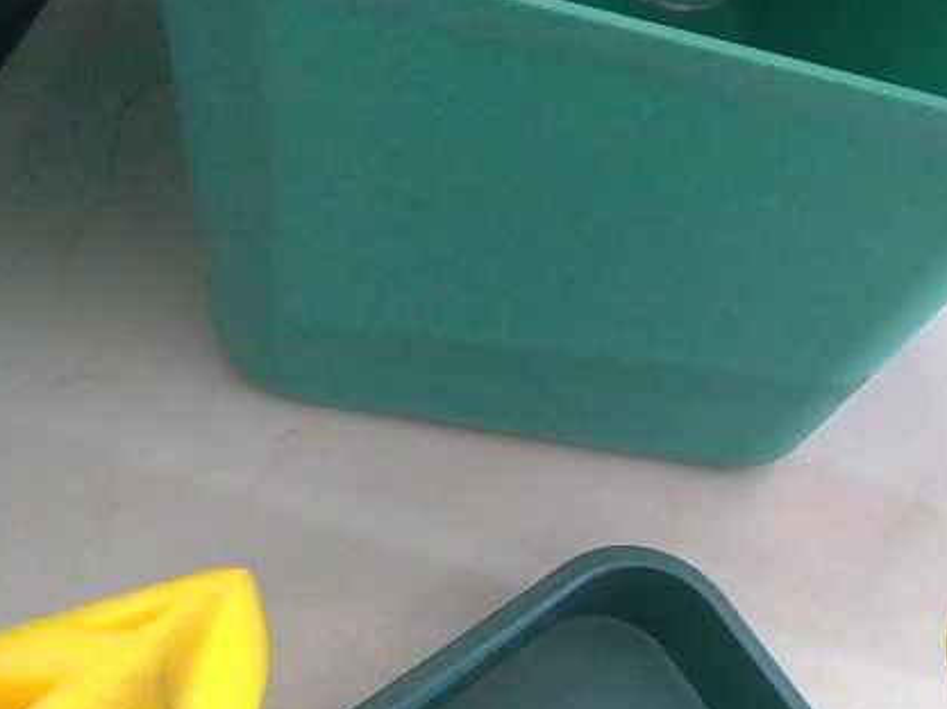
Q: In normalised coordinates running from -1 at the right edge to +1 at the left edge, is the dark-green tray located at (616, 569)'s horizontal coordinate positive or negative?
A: Negative
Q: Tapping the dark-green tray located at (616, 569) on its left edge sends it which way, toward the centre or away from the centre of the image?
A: Away from the centre
